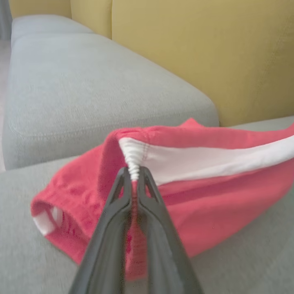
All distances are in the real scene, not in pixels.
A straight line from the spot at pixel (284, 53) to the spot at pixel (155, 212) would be 58.9 cm long.
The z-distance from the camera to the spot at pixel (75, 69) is 60.7 cm.
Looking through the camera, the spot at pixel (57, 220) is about 17.0 cm away.
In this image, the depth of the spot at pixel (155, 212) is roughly 7.4 cm.
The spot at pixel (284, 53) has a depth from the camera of 49.7 cm.
